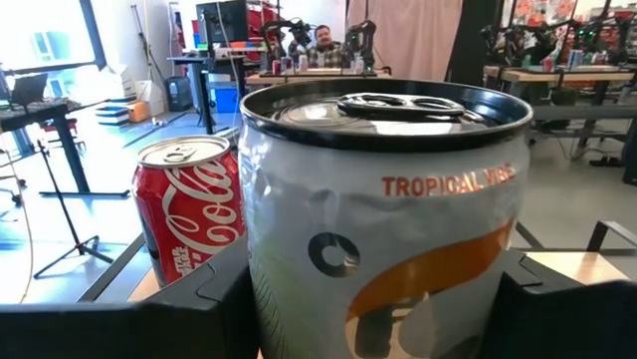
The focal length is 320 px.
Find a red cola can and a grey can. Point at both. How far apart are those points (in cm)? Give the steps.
Red cola can: at (189, 215), depth ≈ 17.9 cm
Grey can: at (383, 215), depth ≈ 5.4 cm
Gap across the image ≈ 8.5 cm
Depth gap = 17.9 - 5.4 = 12.5 cm
Distance = sqrt(gap across the image^2 + depth gap^2) = sqrt(8.5^2 + 12.5^2) = 15.1 cm
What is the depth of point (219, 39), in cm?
305.6
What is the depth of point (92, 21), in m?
4.53
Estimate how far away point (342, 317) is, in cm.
6.2
